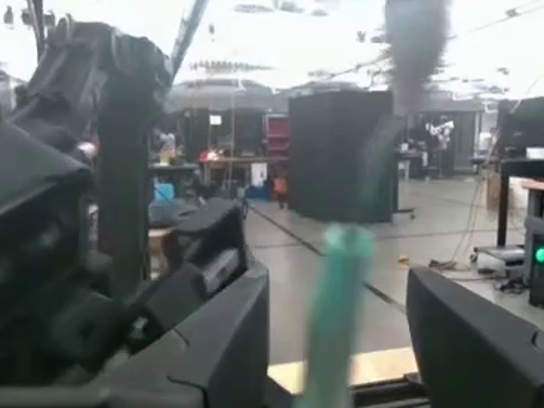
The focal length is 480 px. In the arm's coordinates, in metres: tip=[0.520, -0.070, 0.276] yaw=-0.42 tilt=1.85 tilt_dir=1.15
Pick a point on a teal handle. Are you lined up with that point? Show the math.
Teal handle: pixel (323, 402)
Where the gripper would land, going straight down: (347, 298)
Gap right in the image: about -0.006 m
Gap up in the image: about 0.001 m
Image right, in the arm's axes = (cos(yaw), sin(yaw)) = (cos(-0.42), sin(-0.42)) = (0.913, -0.408)
Image up, in the arm's axes = (-sin(yaw), cos(yaw)) = (0.408, 0.913)
Move = gap right * image right + gap up * image up = -0.006 * (0.913, -0.408) + 0.001 * (0.408, 0.913) = (-0.005, 0.003) m
Goal = tip + move = (0.520, -0.070) + (-0.005, 0.003) = (0.515, -0.067) m
Distance to move = sqrt((-0.005)^2 + 0.003^2) = 0.006 m
Lined up (within 0.02 m)? 0.006 < 0.02, so yes
